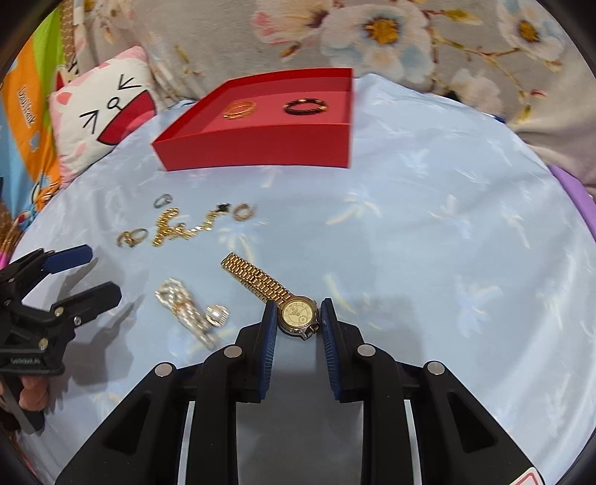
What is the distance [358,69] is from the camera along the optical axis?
0.358 m

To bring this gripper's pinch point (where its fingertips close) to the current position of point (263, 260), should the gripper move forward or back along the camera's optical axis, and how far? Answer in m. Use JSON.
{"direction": "forward", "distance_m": 0.028}

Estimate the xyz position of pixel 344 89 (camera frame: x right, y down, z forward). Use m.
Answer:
(0.080, -0.288, 0.333)

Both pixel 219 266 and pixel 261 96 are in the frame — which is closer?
pixel 219 266

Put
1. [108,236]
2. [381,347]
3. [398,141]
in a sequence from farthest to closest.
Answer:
[398,141] > [108,236] > [381,347]

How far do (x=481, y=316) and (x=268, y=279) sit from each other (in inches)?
5.63

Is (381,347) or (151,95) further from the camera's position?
(151,95)

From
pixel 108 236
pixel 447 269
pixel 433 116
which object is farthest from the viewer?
pixel 433 116

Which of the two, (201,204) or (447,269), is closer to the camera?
(447,269)

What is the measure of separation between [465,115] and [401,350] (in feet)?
1.249

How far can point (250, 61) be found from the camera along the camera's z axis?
393mm

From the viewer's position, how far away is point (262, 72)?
419 millimetres

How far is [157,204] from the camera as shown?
0.216m

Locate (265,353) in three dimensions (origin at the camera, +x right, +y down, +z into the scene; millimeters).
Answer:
(-13, 38, 79)

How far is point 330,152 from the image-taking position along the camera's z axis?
20.5 centimetres

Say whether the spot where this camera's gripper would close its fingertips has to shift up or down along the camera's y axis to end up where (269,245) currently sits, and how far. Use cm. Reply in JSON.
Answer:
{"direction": "up", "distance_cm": 4.0}

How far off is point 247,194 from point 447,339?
196 millimetres

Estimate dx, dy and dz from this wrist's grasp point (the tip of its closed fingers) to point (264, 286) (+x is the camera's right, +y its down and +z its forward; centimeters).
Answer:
(-2.3, -1.5, 1.0)

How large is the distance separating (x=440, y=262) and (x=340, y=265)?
2.89 inches

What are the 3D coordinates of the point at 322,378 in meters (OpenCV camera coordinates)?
(0.012, 0.065, 0.105)

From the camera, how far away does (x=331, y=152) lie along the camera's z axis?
0.205 m

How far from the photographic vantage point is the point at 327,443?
0.082m

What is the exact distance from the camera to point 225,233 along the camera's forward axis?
0.579 feet

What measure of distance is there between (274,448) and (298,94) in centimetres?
46.6

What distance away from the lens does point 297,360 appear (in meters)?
0.113

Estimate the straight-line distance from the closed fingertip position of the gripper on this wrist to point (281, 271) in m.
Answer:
0.034

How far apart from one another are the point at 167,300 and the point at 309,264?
0.338 feet
